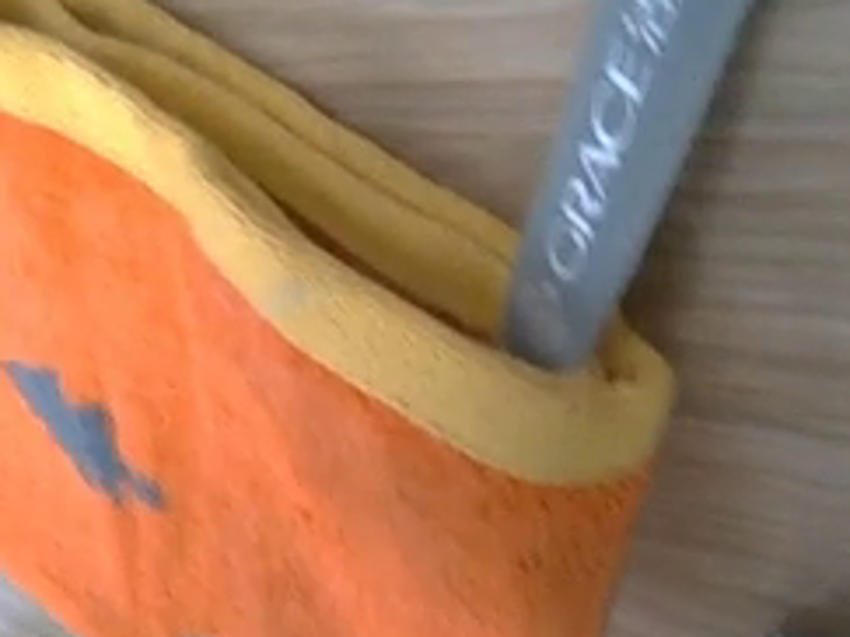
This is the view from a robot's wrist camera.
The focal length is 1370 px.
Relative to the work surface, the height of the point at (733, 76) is 0 centimetres.
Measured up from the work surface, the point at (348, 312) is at 2 centimetres.
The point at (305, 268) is 2 centimetres above the work surface.
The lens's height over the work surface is 9 centimetres.
